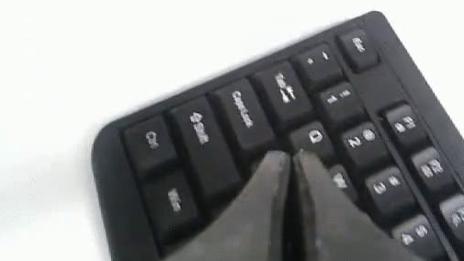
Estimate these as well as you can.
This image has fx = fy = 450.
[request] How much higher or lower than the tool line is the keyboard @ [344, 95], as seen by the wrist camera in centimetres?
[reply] 0.4 up
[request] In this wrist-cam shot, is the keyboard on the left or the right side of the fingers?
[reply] right
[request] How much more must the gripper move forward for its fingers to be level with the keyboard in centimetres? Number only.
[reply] 7.0
